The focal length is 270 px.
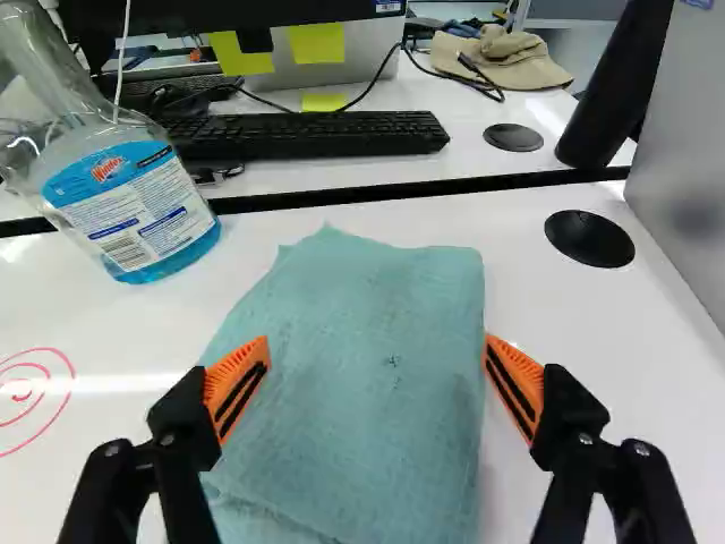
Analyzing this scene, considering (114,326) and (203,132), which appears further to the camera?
(203,132)

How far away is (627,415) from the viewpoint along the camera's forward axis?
0.588 feet

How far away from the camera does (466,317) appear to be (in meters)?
0.214

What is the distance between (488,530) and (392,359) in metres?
0.106

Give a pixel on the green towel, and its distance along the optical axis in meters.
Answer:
(374, 373), 0.186 meters

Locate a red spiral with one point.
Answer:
(22,397)

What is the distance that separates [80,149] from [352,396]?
248 mm

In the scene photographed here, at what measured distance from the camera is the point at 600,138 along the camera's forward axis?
32.5cm

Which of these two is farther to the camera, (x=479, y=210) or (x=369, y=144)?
(x=369, y=144)

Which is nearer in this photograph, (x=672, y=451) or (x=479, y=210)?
(x=672, y=451)

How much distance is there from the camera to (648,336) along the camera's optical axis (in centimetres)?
21.5

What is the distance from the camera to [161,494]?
0.086 meters

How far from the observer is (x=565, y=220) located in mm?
303

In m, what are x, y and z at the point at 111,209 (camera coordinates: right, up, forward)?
(-0.200, 0.056, 0.204)

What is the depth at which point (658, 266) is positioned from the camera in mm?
259

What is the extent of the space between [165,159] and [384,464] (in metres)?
0.278

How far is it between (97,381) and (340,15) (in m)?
0.451

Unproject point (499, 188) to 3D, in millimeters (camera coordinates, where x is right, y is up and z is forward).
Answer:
(168, 124, 357)

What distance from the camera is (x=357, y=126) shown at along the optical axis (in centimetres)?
38.8
